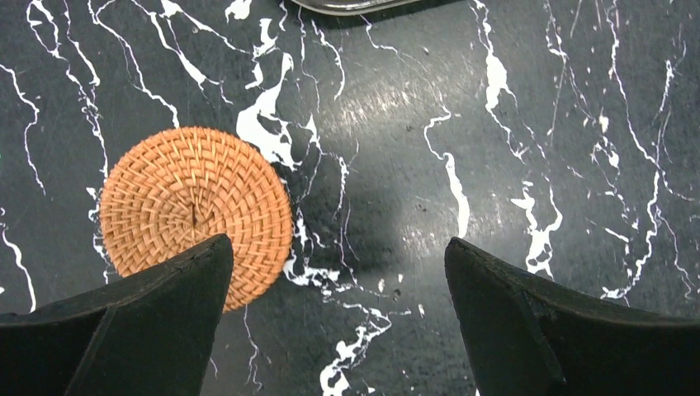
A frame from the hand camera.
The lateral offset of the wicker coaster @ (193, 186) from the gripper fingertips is 7.4 cm left.
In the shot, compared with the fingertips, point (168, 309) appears lower.
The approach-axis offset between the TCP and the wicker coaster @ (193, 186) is 4.1 cm.
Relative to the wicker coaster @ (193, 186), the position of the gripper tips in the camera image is lower.
